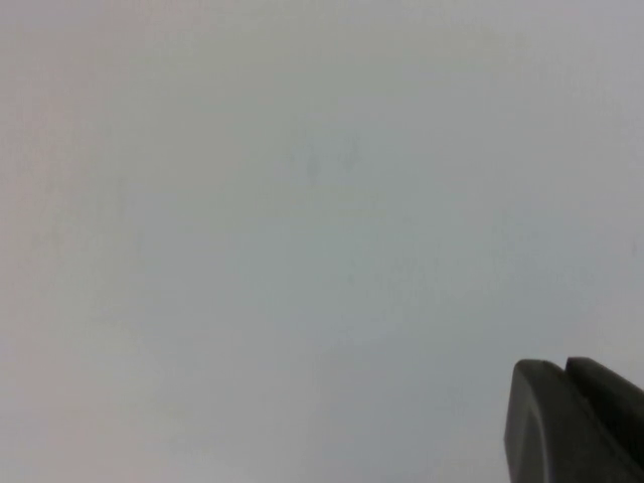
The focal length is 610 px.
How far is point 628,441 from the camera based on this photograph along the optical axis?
9.1 centimetres

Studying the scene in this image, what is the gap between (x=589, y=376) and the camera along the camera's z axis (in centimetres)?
10.5

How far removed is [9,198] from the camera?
0.36m

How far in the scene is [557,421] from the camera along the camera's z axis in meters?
0.09

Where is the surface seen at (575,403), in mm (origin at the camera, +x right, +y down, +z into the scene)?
(38, 24, 94)

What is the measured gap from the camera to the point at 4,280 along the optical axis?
367 millimetres

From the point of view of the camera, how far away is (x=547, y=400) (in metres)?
0.10

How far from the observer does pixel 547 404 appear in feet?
0.31

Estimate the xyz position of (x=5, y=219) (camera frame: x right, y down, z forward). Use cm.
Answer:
(-18.8, -1.6, 36.4)

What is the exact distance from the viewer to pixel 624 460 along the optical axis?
0.08 m

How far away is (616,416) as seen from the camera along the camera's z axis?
95 millimetres

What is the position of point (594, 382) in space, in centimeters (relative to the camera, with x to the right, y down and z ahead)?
(4.5, 2.3, 10.2)
